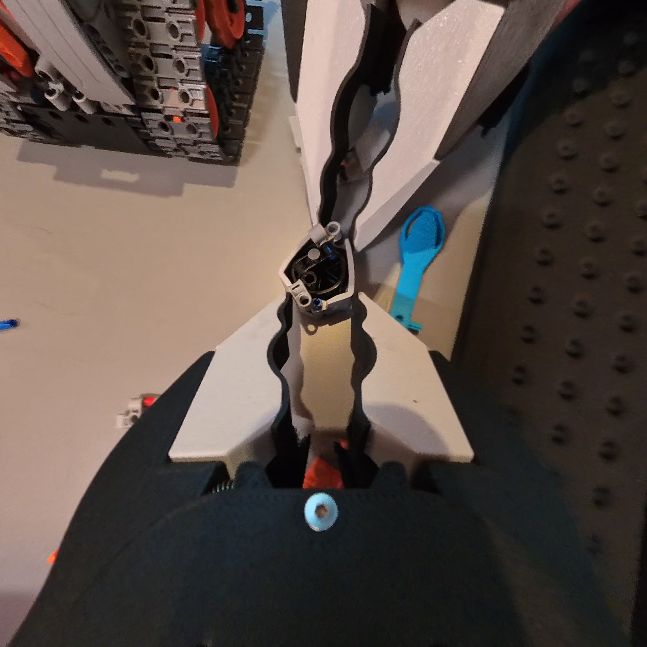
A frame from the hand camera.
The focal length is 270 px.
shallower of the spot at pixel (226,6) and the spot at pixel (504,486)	spot at pixel (504,486)
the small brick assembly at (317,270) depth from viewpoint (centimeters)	14.2
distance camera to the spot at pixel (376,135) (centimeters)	18.0
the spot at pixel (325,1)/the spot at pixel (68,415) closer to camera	spot at pixel (325,1)
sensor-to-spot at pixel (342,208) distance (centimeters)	17.5
